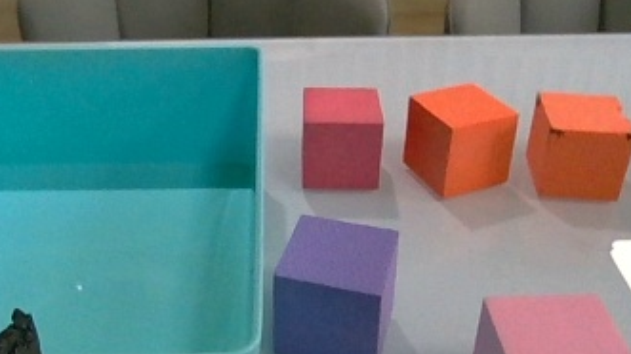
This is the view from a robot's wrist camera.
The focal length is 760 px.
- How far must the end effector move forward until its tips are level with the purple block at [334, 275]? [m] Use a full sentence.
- Moving straight along its axis, the tool tip reaches the level of the purple block at [334, 275] after 0.238m.
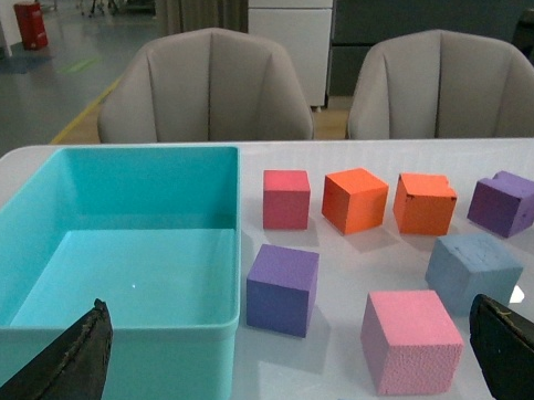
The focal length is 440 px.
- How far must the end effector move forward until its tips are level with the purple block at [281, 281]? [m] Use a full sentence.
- Moving straight along its axis, the tool tip reaches the level of the purple block at [281, 281] after 0.234m.
